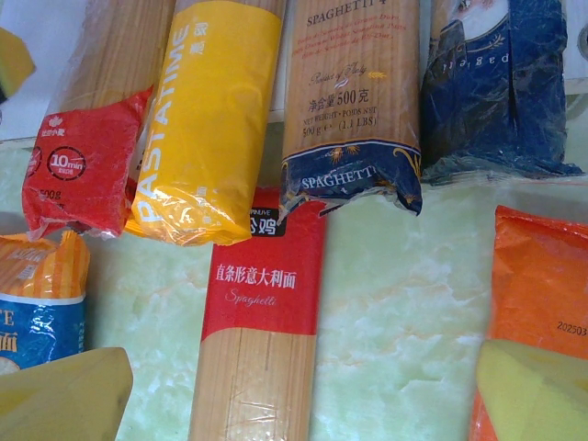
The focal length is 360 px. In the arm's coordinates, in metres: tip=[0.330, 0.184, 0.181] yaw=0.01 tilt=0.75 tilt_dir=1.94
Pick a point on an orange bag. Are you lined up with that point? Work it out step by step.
Orange bag: pixel (539, 271)
Going straight down, the gripper lands at: (378, 331)
Gap right in the picture ≈ 0.093 m
Gap up in the picture ≈ 0.032 m
Picture right, in the arm's axes = (cos(yaw), sin(yaw)) = (cos(0.01), sin(0.01)) = (1.000, 0.010)
Picture up, in the arm's axes = (-sin(yaw), cos(yaw)) = (-0.010, 1.000)
Move = gap right * picture right + gap up * picture up = 0.093 * (1.000, 0.010) + 0.032 * (-0.010, 1.000) = (0.093, 0.033) m
Goal = tip + move = (0.330, 0.184) + (0.093, 0.033) = (0.423, 0.217) m
Distance to move = sqrt(0.093^2 + 0.033^2) = 0.099 m
Lined up (within 0.02 m)? 0.099 >= 0.02, so no
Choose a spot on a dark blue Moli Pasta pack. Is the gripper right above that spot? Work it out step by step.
Dark blue Moli Pasta pack: pixel (492, 96)
Going straight down, the gripper lands at: (378, 331)
Gap right in the picture ≈ 0.070 m
Gap up in the picture ≈ 0.102 m
Picture right, in the arm's axes = (cos(yaw), sin(yaw)) = (cos(0.01), sin(0.01)) = (1.000, 0.010)
Picture up, in the arm's axes = (-sin(yaw), cos(yaw)) = (-0.010, 1.000)
Move = gap right * picture right + gap up * picture up = 0.070 * (1.000, 0.010) + 0.102 * (-0.010, 1.000) = (0.069, 0.103) m
Goal = tip + move = (0.330, 0.184) + (0.069, 0.103) = (0.399, 0.287) m
Distance to move = sqrt(0.069^2 + 0.103^2) = 0.124 m
Lined up (within 0.02 m)? 0.124 >= 0.02, so no
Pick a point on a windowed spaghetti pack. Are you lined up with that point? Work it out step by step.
Windowed spaghetti pack: pixel (78, 188)
Going straight down, the gripper lands at: (378, 331)
Gap right in the picture ≈ -0.168 m
Gap up in the picture ≈ 0.092 m
Picture right, in the arm's axes = (cos(yaw), sin(yaw)) = (cos(0.01), sin(0.01)) = (1.000, 0.010)
Picture up, in the arm's axes = (-sin(yaw), cos(yaw)) = (-0.010, 1.000)
Move = gap right * picture right + gap up * picture up = -0.168 * (1.000, 0.010) + 0.092 * (-0.010, 1.000) = (-0.169, 0.090) m
Goal = tip + move = (0.330, 0.184) + (-0.169, 0.090) = (0.161, 0.274) m
Distance to move = sqrt((-0.169)^2 + 0.090^2) = 0.191 m
Lined up (within 0.02 m)? 0.191 >= 0.02, so no
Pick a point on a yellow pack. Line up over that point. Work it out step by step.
Yellow pack: pixel (209, 119)
Going straight down, the gripper lands at: (378, 331)
Gap right in the picture ≈ -0.079 m
Gap up in the picture ≈ 0.126 m
Picture right, in the arm's axes = (cos(yaw), sin(yaw)) = (cos(0.01), sin(0.01)) = (1.000, 0.010)
Picture up, in the arm's axes = (-sin(yaw), cos(yaw)) = (-0.010, 1.000)
Move = gap right * picture right + gap up * picture up = -0.079 * (1.000, 0.010) + 0.126 * (-0.010, 1.000) = (-0.080, 0.125) m
Goal = tip + move = (0.330, 0.184) + (-0.080, 0.125) = (0.250, 0.309) m
Distance to move = sqrt((-0.080)^2 + 0.125^2) = 0.148 m
Lined up to begin with (within 0.02 m)? 0.148 >= 0.02, so no
